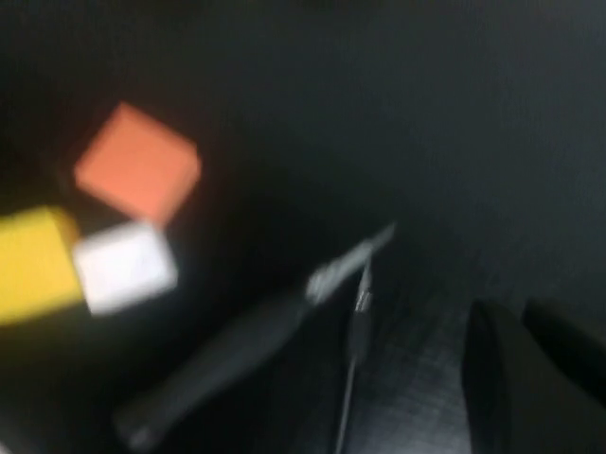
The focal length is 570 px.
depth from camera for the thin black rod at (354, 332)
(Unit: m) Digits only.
0.253
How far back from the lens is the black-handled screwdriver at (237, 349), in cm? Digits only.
23.1
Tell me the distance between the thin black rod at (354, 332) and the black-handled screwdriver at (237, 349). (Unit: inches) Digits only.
2.2
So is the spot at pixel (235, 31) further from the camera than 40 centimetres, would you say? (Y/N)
N
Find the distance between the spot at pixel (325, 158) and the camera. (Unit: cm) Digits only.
25.9
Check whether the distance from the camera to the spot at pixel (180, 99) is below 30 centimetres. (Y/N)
Y
